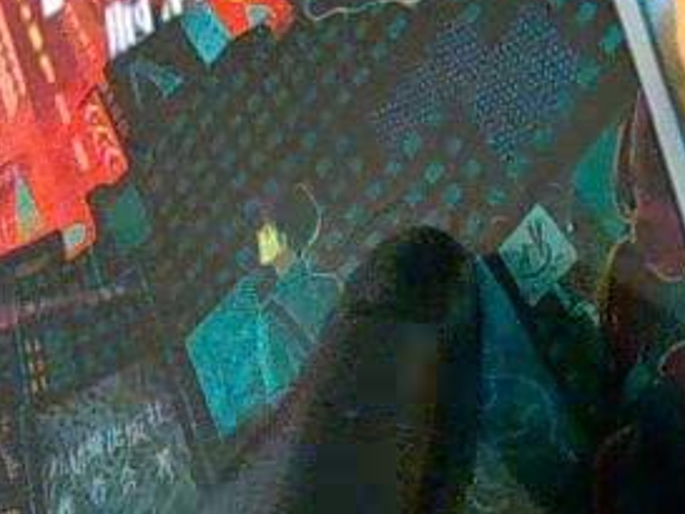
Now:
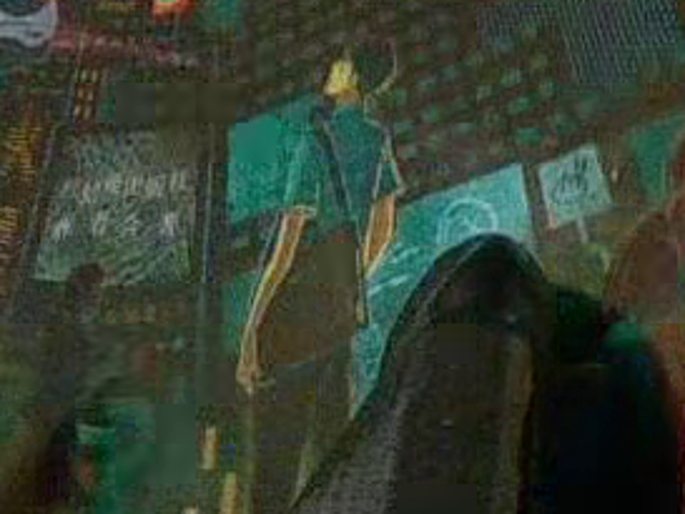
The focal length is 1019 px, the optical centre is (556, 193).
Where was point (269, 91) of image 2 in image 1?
[207, 287]
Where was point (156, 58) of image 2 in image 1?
[88, 301]
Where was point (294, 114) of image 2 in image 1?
[240, 299]
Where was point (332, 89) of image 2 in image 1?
[266, 257]
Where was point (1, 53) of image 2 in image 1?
out of view
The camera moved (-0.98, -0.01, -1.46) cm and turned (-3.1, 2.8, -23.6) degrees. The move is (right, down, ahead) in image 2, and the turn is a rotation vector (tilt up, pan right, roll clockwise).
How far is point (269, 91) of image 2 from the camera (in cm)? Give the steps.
Match in image 1: (207, 287)
Lens distortion: small
With the camera's turn undone = (207, 287) rotated by (3.1, -2.8, 23.6) degrees = (154, 74)
Disparity in x = 154 - 269 = -115 px
Pixels from centre = 154 - 556 = -402 px
Depth = (focal length · move right - pixels from centre · move ahead) / disparity = (1019 · (-0.98) - (-402) · (-1.46)) / (-115) = (-998.62 - 586.92) / (-115) = -1585.54 / (-115) = 13.8 cm
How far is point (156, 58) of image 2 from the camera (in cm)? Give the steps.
Match in image 1: (88, 301)
Lens distortion: small
With the camera's turn undone = (88, 301) rotated by (3.1, -2.8, 23.6) degrees = (34, 38)
Disparity in x = 34 - 156 = -122 px
Pixels from centre = 34 - 556 = -522 px
Depth = (focal length · move right - pixels from centre · move ahead) / disparity = (1019 · (-0.98) - (-522) · (-1.46)) / (-122) = (-998.62 - 762.12) / (-122) = -1760.74 / (-122) = 14.4 cm
